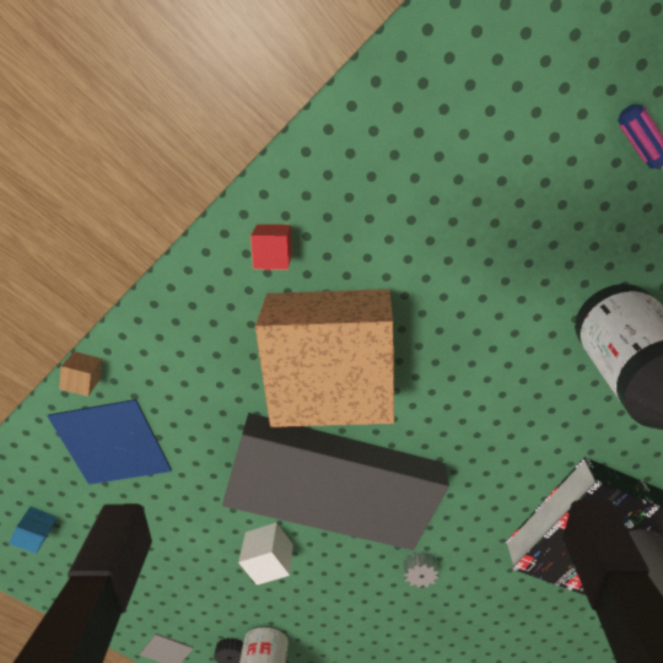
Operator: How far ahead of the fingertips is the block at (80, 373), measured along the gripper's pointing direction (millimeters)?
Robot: 295
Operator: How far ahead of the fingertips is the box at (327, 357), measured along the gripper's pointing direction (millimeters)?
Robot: 259
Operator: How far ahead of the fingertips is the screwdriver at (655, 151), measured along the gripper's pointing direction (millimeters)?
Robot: 292
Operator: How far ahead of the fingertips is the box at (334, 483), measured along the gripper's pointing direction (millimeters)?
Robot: 286
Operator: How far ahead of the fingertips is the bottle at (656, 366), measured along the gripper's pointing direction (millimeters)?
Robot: 208
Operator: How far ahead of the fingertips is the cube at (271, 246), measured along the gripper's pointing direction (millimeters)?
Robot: 289
